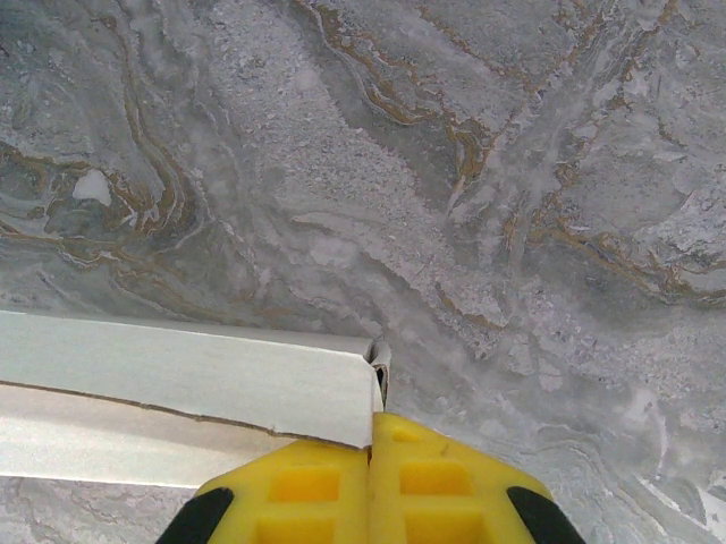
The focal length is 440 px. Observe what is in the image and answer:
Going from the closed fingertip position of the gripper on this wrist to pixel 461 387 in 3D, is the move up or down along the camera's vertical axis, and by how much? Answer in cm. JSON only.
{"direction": "down", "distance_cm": 2.2}

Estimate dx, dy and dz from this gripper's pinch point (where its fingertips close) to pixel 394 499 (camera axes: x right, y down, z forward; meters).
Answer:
(0.003, -0.004, -0.032)

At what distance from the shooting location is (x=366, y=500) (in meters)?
0.061

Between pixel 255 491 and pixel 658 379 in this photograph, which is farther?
pixel 658 379

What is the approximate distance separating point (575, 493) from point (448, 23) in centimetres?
24.8

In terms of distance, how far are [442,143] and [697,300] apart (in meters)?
0.149

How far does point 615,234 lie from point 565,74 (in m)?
0.086

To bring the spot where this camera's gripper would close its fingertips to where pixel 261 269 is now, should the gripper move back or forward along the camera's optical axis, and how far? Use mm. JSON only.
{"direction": "forward", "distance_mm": 135}

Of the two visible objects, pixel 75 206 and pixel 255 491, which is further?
pixel 75 206

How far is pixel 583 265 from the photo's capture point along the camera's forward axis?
0.222 m

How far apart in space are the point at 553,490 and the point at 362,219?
6.50 inches

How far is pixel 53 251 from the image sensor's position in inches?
9.19

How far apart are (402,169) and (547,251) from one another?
8.4 cm

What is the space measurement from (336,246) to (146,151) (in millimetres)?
114

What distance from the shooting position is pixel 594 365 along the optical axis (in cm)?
21.9

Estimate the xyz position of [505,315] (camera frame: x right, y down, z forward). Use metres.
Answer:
(0.071, 0.022, 0.222)

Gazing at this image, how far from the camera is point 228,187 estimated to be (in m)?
0.231

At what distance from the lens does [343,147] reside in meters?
0.229

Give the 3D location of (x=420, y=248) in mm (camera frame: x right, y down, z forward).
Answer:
(28, -12, 225)

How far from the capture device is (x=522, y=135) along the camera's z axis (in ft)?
0.740

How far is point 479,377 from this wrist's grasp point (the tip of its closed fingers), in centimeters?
14.1

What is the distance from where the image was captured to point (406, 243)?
0.226 meters

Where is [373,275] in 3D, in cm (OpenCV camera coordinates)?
(0.5, 0.2, 22.6)

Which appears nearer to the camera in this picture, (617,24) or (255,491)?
(255,491)

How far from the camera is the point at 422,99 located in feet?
0.750
